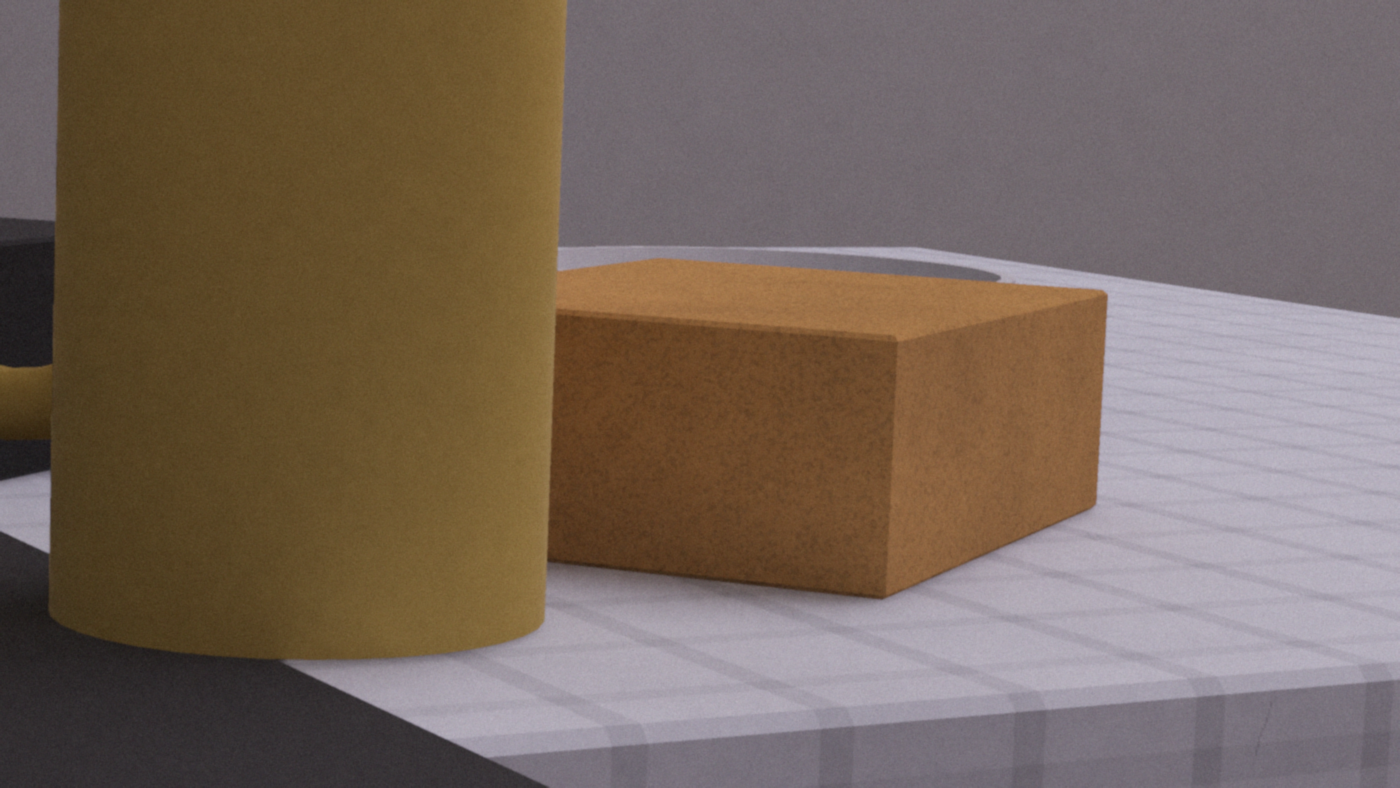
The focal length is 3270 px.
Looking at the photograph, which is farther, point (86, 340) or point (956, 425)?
point (956, 425)

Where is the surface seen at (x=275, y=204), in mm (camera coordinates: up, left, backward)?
(23, 53, -405)

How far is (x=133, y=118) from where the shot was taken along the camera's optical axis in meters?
0.41

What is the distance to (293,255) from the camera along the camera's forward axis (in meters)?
0.41

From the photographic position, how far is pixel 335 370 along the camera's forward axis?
1.340 ft

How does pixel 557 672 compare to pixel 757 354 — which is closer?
pixel 557 672

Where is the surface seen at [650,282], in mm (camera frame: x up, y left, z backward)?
(19, 8, -544)

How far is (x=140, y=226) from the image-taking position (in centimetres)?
41.1

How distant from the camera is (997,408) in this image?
515mm

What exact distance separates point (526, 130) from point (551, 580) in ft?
0.27

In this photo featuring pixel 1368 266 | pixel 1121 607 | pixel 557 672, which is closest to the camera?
pixel 557 672

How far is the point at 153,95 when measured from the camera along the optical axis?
408mm

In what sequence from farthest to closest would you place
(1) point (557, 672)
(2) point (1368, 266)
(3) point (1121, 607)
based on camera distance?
1. (2) point (1368, 266)
2. (3) point (1121, 607)
3. (1) point (557, 672)

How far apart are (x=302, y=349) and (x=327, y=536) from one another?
0.078 feet

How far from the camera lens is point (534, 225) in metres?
0.43

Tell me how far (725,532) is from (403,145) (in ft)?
0.32

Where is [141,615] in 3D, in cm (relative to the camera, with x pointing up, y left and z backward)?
(-2.8, 7.1, -41.6)

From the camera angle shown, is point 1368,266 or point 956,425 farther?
point 1368,266

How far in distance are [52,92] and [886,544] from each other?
10.871 ft

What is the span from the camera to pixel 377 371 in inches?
16.15

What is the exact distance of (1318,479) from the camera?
2.046ft

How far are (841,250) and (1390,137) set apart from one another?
2.60m

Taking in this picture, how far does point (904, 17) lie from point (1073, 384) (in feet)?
10.33
